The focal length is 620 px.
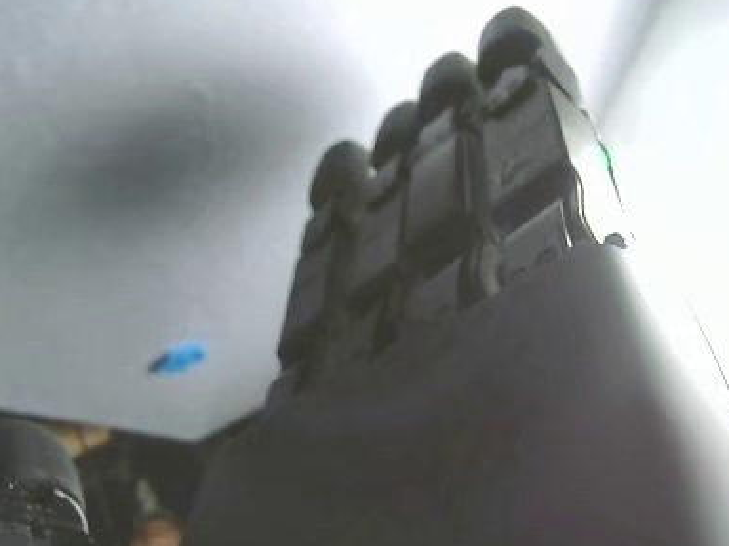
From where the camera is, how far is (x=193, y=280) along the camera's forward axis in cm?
49.7

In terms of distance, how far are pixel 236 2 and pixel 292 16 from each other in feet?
0.111

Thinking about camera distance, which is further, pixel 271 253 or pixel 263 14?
pixel 271 253

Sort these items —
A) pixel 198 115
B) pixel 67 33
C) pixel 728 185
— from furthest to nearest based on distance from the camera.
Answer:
pixel 728 185 > pixel 198 115 > pixel 67 33

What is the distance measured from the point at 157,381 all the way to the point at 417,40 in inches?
18.80

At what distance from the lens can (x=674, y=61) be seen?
1.856 feet

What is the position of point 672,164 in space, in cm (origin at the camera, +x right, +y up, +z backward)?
(31.1, 11.0, -64.3)

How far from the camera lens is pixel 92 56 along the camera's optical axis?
25.4 centimetres

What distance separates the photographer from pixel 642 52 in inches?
22.90

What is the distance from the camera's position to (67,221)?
1.133 ft

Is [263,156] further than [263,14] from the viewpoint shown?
Yes

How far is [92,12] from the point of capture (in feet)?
0.774

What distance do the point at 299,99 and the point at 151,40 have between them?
0.108 m

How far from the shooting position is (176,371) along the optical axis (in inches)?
26.88

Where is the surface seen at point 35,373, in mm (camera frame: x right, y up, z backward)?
(-265, -81, -498)

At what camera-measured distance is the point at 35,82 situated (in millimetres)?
250

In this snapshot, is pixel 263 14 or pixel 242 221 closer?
pixel 263 14

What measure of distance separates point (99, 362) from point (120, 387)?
9.1 centimetres

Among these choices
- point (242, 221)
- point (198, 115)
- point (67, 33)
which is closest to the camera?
point (67, 33)

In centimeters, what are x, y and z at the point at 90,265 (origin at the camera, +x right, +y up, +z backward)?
(-17.7, 0.5, -39.9)

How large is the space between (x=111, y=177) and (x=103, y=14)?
109 mm

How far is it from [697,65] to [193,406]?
2.309ft

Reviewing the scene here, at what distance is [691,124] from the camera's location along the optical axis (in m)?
0.592
